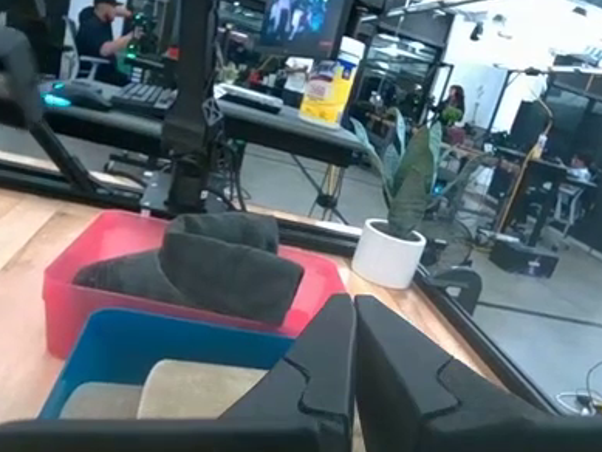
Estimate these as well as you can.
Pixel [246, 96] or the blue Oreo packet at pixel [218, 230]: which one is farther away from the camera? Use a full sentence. This image doesn't seem to have a blue Oreo packet in it.
